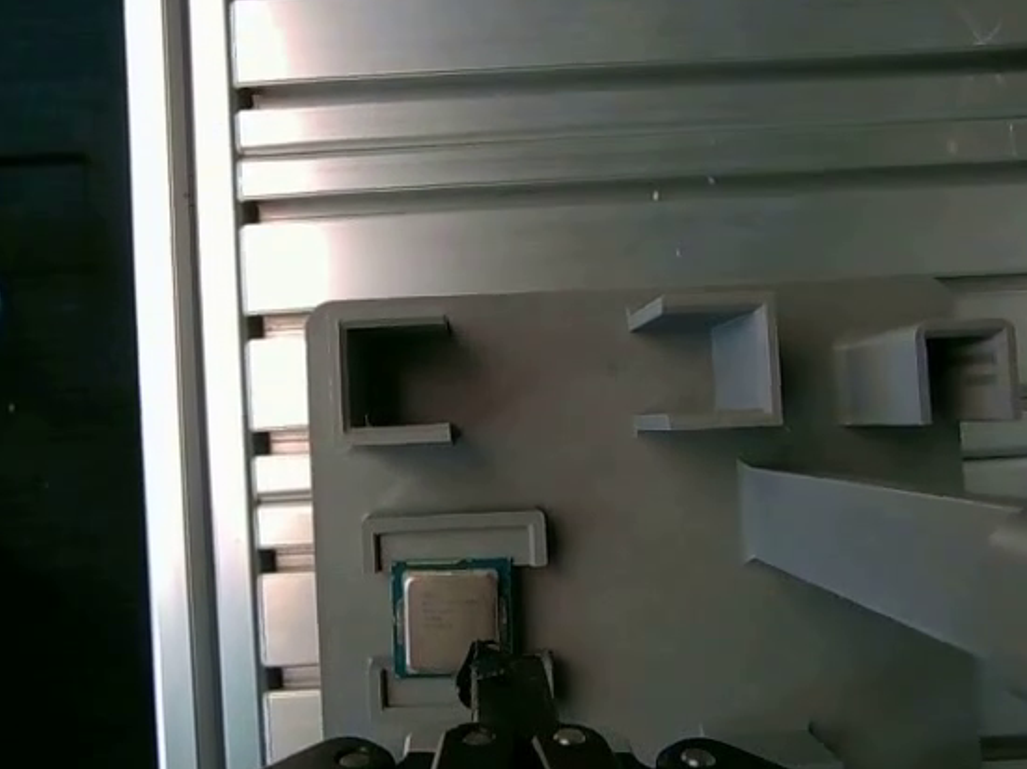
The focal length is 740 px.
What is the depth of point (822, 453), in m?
0.25
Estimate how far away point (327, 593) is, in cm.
24.3
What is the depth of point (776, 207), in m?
0.26
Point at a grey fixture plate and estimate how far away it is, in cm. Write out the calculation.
Pixel: (675, 637)
Edges: (632, 291), (651, 755)
Apparent size = sqrt((651 - 632)^2 + (755 - 291)^2) = 464 px
Real size: about 15.5 cm
Depth = focal length * real size / apparent size = 740 * 15.5 / 464 = 24.7 cm
